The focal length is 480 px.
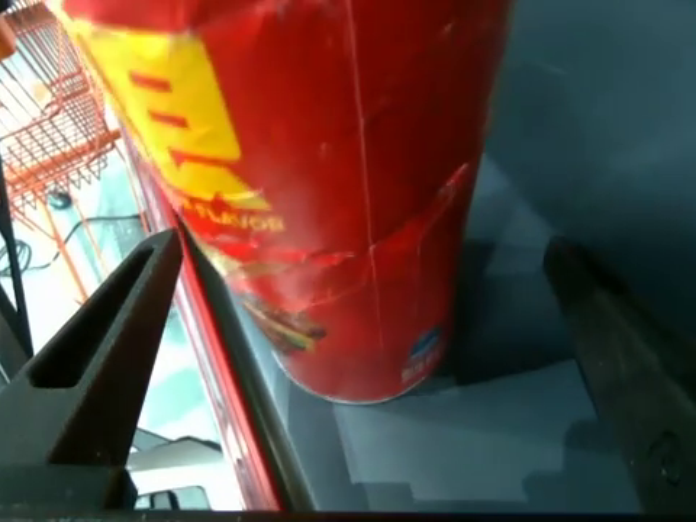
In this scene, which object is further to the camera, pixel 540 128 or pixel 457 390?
pixel 540 128

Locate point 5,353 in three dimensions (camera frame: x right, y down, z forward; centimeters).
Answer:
(-23.4, 6.3, 31.8)

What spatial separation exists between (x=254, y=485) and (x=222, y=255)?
0.11 meters

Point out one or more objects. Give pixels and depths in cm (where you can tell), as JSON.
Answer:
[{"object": "red wire cart", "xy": [31, 131]}, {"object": "can", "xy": [335, 189], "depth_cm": 6.8}]

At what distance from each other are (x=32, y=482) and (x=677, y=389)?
0.10m

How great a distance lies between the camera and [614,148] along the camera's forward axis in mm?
217

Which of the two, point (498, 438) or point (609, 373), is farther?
point (498, 438)

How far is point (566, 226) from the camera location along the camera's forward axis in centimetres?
20.0

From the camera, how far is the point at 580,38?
0.840ft

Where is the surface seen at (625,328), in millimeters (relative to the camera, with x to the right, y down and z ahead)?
(52, 13, 91)

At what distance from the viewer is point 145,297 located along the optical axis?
0.10m

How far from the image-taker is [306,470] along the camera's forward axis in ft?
0.53

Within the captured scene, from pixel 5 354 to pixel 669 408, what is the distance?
0.37 metres

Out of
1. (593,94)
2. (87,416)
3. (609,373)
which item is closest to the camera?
(87,416)

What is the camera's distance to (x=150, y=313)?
0.10 meters

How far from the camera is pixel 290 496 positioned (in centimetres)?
15.9

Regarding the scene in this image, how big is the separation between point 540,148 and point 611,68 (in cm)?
6.6

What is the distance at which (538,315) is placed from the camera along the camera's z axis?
0.18 m
